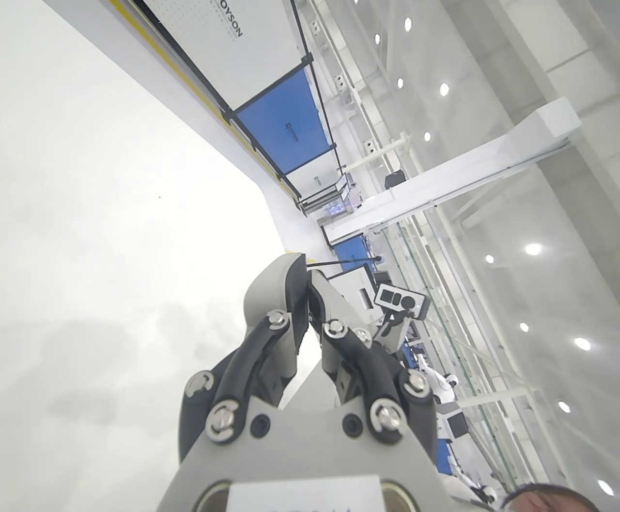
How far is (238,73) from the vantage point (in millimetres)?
1777

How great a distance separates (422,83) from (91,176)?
15.935 ft

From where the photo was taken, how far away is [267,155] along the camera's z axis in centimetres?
265.2

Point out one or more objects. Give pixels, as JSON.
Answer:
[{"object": "zip tie", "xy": [344, 262]}]

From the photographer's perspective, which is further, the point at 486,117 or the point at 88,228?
the point at 486,117

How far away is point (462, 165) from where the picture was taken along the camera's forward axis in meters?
2.757

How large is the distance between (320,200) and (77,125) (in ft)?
11.097

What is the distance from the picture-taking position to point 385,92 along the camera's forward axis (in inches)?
170.97

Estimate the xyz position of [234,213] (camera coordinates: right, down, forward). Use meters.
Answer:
(-0.159, -0.129, 0.490)

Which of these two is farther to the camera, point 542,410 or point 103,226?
point 542,410

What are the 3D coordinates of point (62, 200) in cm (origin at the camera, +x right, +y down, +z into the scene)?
(-22.6, -6.6, 19.7)

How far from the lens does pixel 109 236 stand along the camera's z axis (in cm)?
22.6

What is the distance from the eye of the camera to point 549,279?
8.982ft

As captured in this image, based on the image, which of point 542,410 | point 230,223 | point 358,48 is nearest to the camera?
point 230,223

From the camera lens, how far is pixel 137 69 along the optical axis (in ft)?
3.983

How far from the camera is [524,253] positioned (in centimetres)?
298.5

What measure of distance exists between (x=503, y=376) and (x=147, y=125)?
562.6cm

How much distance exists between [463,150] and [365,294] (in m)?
3.514
